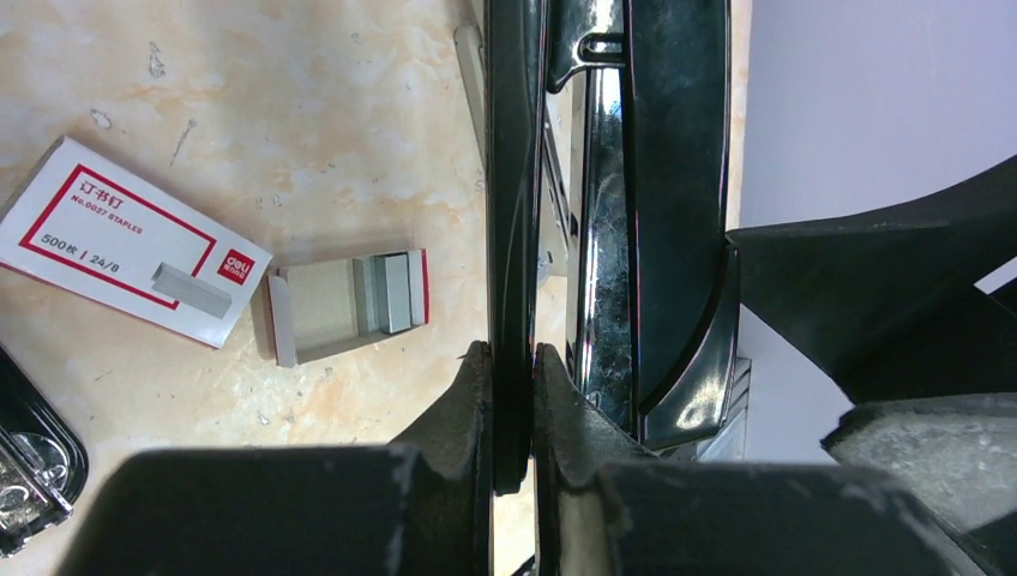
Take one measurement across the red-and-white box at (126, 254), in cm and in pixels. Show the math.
Actual span ≈ 3.8 cm
Opposite edges: (100, 301), (162, 192)
Span in the image = √((162 − 100)² + (301 − 192)²) = 125 px
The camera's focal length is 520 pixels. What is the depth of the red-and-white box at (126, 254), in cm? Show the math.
Depth = focal length × actual span / span in the image = 520 × 3.8 / 125 = 15.8 cm
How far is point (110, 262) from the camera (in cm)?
15.3
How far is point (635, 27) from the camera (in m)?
0.104
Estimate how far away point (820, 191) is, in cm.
63.5
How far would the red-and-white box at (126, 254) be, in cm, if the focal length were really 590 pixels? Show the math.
Depth = focal length × actual span / span in the image = 590 × 3.8 / 125 = 17.9 cm
